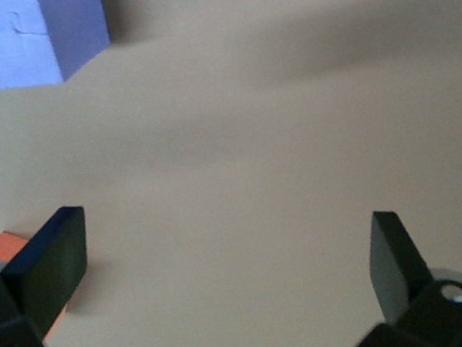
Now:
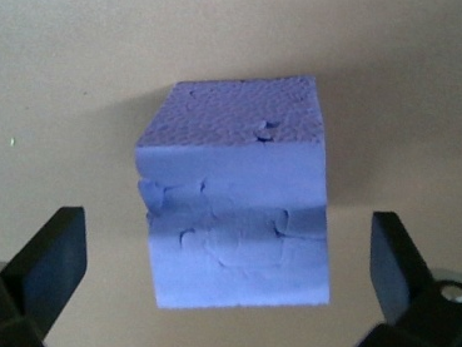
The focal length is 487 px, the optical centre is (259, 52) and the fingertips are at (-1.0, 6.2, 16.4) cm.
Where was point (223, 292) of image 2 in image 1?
out of view
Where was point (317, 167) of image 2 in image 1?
out of view
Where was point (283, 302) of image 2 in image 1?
[34, 83]
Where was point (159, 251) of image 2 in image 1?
out of view
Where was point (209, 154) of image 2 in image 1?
out of view
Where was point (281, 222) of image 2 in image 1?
[16, 22]
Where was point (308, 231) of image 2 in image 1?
[35, 27]
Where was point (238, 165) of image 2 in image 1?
out of view
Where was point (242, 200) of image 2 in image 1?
out of view
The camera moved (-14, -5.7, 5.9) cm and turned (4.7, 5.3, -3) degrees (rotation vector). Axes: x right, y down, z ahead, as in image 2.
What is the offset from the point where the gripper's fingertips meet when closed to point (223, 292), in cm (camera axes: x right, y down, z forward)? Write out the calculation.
In image 1: out of view, so can't triangulate
Depth by eye: about 16.3 cm
Right of the camera = (x - centre x) * depth / focal length = (223 - 259) * 16.3 / 487 = -1.2 cm
Down from the camera = (y - centre y) * depth / focal length = (292 - 52) * 16.3 / 487 = 8.0 cm
Offset = (right, down, depth) - fingertips = (-1.2, 8.0, 16.3) - (-1.0, 6.2, 16.4) = (-0.2, 1.8, -0.1) cm
Would the fingertips close on that exact spot? no
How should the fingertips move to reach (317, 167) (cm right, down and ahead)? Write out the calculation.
In image 1: out of view, so can't triangulate
Depth by eye: about 15.0 cm
Right of the camera = (x - centre x) * depth / focal length = (317 - 259) * 15.0 / 487 = 1.8 cm
Down from the camera = (y - centre y) * depth / focal length = (167 - 52) * 15.0 / 487 = 3.5 cm
Offset = (right, down, depth) - fingertips = (1.8, 3.5, 15.0) - (-1.0, 6.2, 16.4) = (2.8, -2.7, -1.4) cm
Would the fingertips close on that exact spot? no
